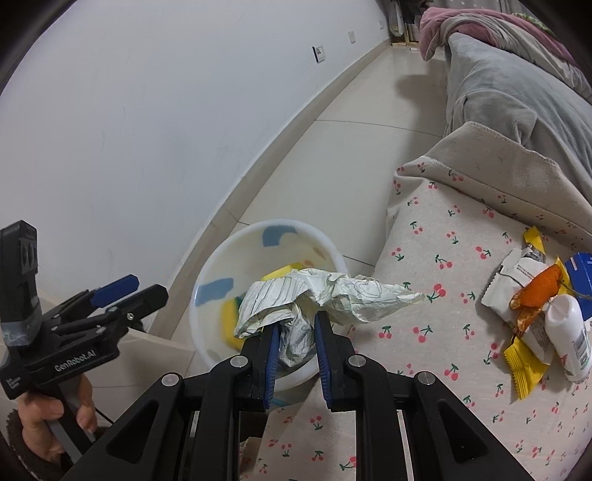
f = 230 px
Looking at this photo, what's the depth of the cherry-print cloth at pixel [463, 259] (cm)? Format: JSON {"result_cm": 17}
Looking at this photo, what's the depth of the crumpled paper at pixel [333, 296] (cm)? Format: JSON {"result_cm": 11}
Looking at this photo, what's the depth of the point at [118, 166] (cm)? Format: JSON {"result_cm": 36}
